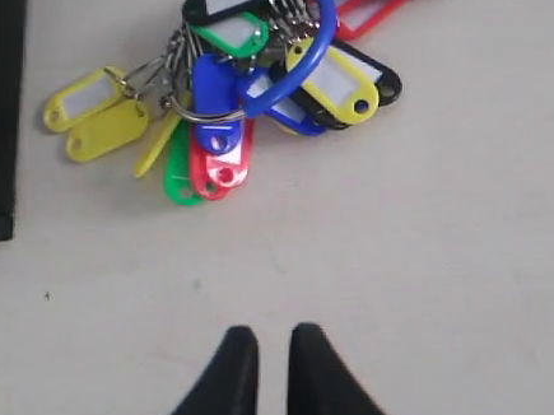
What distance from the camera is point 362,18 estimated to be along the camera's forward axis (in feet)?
0.946

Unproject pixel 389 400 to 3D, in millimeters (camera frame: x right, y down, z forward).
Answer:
(44, 76, 248)

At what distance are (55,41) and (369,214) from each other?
0.641 ft

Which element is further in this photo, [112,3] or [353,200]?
[112,3]

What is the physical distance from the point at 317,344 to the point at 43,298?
0.229 m

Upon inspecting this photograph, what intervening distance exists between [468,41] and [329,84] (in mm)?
64

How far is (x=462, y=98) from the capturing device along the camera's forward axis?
26.9 centimetres

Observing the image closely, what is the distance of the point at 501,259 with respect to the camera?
0.249 metres

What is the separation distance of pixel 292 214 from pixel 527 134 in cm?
10.3

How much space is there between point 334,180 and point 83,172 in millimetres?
127

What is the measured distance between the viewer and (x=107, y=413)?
0.279 m

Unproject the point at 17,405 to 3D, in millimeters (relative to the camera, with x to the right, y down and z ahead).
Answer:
(-120, 91, 292)

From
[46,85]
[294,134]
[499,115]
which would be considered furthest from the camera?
[46,85]

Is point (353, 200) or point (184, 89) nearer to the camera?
point (353, 200)

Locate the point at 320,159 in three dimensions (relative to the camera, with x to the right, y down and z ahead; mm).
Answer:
(19, -21, 280)

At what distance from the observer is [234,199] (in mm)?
287

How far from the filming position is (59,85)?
1.080ft

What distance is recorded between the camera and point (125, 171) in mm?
306

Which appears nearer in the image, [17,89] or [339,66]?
[339,66]

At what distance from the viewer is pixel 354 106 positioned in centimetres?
26.9

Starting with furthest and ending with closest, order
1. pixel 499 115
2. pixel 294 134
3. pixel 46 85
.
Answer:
pixel 46 85
pixel 294 134
pixel 499 115

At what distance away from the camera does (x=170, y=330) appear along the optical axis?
0.280 metres

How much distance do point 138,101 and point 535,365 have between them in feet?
0.693
